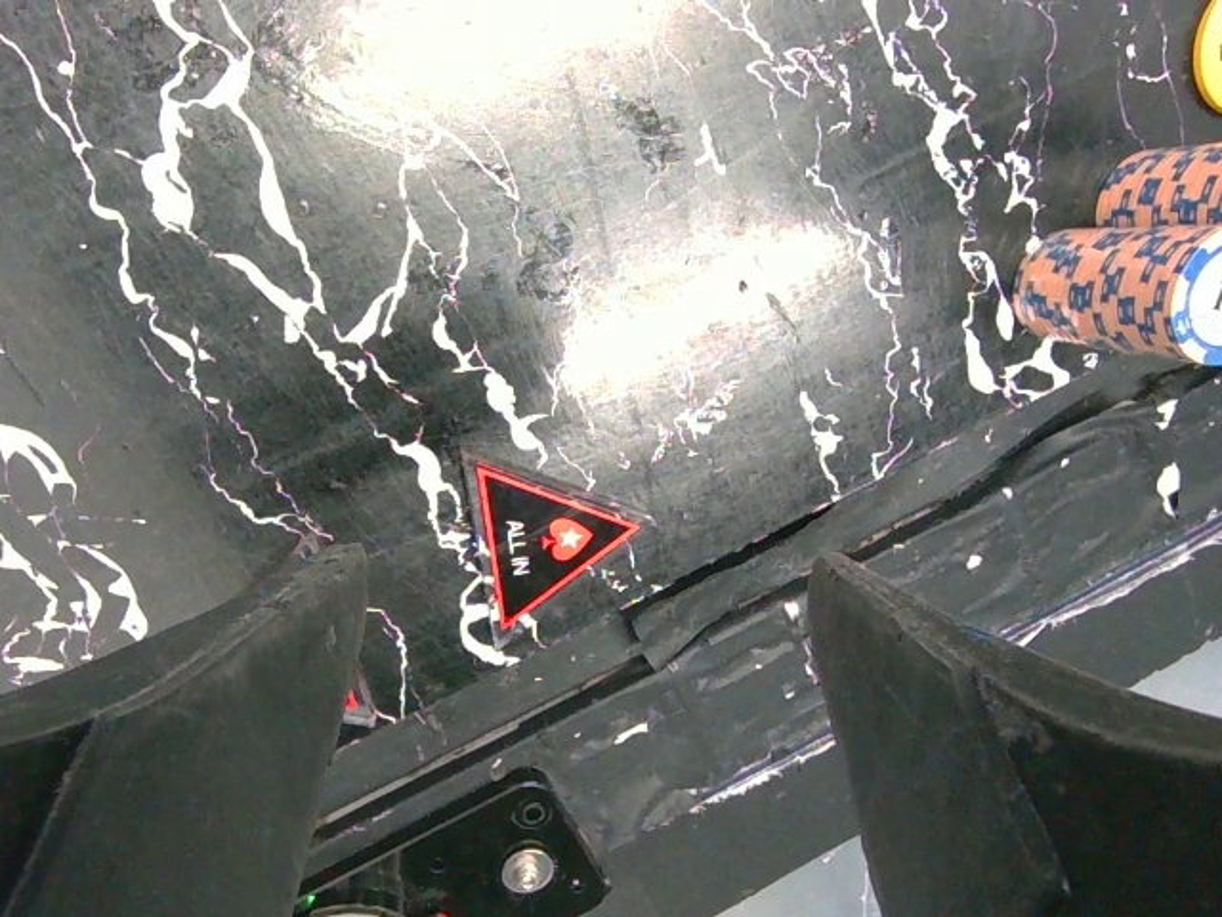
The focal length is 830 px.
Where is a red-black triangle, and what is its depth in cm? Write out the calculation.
Location: (552, 533)
Edge pixels: (488, 548), (632, 521)
Size in pixels = √((632 − 488)² + (548 − 521)²) = 147 px
Physical size ≈ 5.0 cm
Distance from the camera = focal length × physical size / size in pixels = 830 × 5.0 / 147 = 28.2 cm
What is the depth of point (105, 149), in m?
0.226
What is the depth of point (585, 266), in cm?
26.2
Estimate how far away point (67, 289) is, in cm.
23.4
